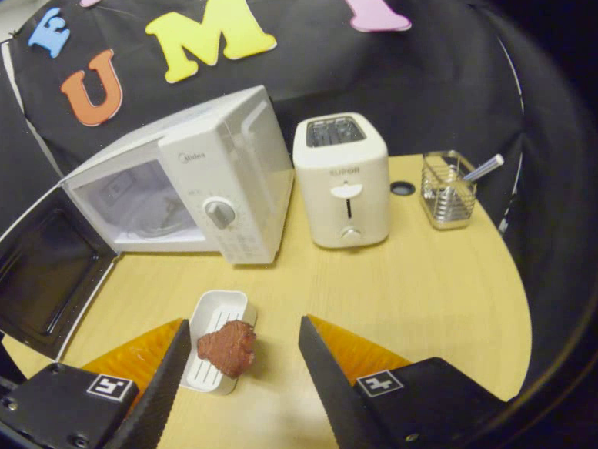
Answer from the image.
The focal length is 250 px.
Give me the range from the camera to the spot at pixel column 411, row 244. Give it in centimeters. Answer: The distance between the lens and the spot at pixel column 411, row 244 is 36.6 centimeters.
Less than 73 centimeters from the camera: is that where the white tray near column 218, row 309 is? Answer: yes
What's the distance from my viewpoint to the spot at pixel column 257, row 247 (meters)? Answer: Along the camera's viewing axis, the spot at pixel column 257, row 247 is 0.349 meters out.
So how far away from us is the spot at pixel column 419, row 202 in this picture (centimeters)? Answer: The camera is separated from the spot at pixel column 419, row 202 by 44.7 centimeters.
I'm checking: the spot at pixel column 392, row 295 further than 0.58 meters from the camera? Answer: no
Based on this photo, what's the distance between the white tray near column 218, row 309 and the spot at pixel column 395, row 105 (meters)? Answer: A string stretched from the white tray near column 218, row 309 to the spot at pixel column 395, row 105 would measure 0.688 meters.
